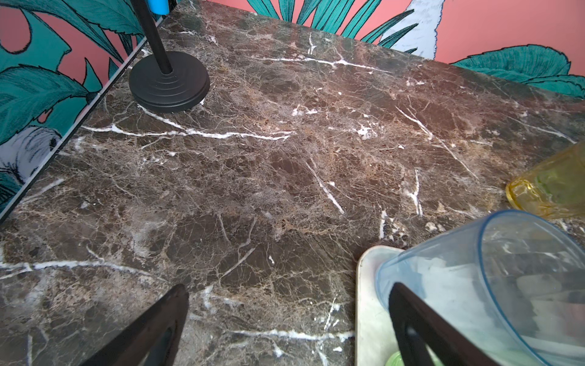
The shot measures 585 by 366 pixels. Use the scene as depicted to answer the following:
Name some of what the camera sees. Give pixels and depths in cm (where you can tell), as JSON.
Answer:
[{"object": "microphone stand", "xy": [169, 84], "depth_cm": 30.5}, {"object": "grey-blue glass", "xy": [506, 278]}]

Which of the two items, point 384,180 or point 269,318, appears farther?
point 384,180

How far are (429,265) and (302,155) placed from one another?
0.195 meters

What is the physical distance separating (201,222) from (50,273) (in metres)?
0.145

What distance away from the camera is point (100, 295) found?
7.97 inches

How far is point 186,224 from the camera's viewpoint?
24.1 cm

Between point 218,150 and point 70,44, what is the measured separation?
266 millimetres

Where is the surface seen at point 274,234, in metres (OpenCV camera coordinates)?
(-0.014, 0.065, 0.250)

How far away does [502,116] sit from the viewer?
0.405 m

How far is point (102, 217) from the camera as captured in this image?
0.233 meters

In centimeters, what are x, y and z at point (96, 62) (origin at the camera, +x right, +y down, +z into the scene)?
(-31.9, -17.8, 34.5)

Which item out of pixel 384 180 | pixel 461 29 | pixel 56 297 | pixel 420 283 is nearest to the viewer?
pixel 420 283

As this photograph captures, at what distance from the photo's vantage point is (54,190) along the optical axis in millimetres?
238

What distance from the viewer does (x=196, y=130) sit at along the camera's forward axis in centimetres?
29.9

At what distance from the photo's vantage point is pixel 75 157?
0.258 m

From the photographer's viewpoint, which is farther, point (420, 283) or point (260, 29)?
point (260, 29)

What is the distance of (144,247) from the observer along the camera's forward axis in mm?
226

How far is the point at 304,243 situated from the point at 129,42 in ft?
1.594
